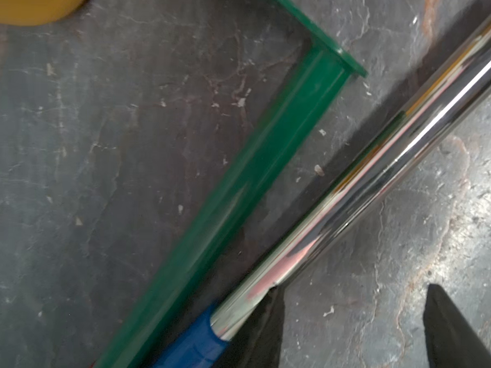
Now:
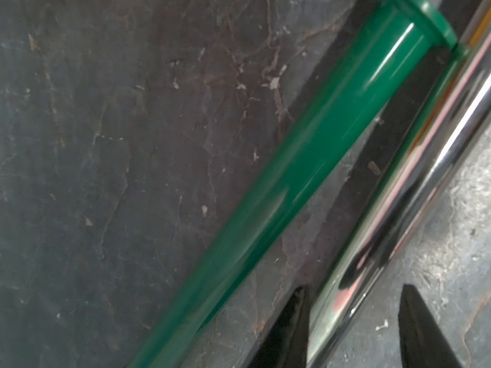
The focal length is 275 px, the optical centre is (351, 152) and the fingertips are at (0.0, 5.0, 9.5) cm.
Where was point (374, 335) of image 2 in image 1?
[322, 322]
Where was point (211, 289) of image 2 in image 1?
[176, 283]
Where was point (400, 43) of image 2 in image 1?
[327, 74]
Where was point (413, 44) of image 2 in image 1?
[337, 75]
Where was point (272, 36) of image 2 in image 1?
[241, 66]
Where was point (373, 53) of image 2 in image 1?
[309, 80]
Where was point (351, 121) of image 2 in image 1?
[292, 129]
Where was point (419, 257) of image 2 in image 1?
[357, 247]
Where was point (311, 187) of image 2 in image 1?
[262, 188]
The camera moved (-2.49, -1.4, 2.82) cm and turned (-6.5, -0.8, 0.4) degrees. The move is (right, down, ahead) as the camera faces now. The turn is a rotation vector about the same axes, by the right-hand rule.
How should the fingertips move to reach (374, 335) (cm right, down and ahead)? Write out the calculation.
Match in image 1: (322, 322)
Lens distortion: small
Without the rotation = (322, 322) rotated by (6.5, 0.8, -0.4) degrees = (329, 282)
Shift in y = 282 - 335 = -53 px
Pixels from centre = 282 - 152 = 130 px
Depth = (focal length * move down - pixels from centre * move ahead) / shift = (275 * (-1.4) - 130 * 2.82) / (-53) = (-385 - 366.6) / (-53) = -751.6 / (-53) = 14.2 cm
Right of the camera: about 1.2 cm
Down from the camera: about 8.9 cm
From the fingertips = (right, down, depth) - fingertips = (1.2, 8.9, 14.2) - (0.0, 5.0, 9.5) = (1.2, 3.9, 4.7) cm
Between the fingers? no
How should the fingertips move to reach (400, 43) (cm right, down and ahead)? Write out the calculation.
Match in image 1: (327, 74)
Lens distortion: small
Without the rotation = (327, 74) rotated by (6.5, 0.8, -0.4) degrees = (329, 39)
Shift in x = 329 - 400 = -71 px
Pixels from centre = 329 - 351 = -22 px
Depth = (focal length * move right - pixels from centre * move ahead) / shift = (275 * (-2.49) - (-22) * 2.82) / (-71) = (-684.75 - (-62.04)) / (-71) = -622.71 / (-71) = 8.8 cm
Right of the camera: about 1.6 cm
Down from the camera: about -3.3 cm
From the fingertips = (right, down, depth) - fingertips = (1.6, -3.3, 8.8) - (0.0, 5.0, 9.5) = (1.6, -8.3, -0.7) cm
Between the fingers? no
